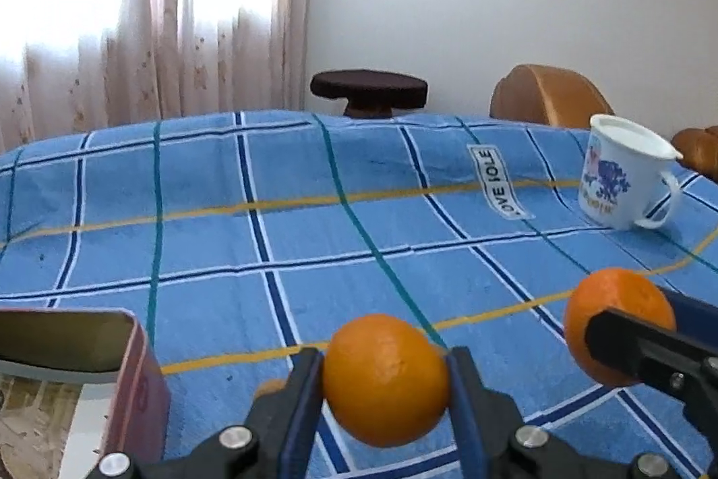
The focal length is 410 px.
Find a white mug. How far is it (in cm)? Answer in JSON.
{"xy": [625, 160], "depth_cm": 33.1}
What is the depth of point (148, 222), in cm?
28.8
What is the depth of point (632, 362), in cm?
10.7
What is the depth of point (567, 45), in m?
2.035
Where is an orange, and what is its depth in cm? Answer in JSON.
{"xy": [382, 373], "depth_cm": 10.3}
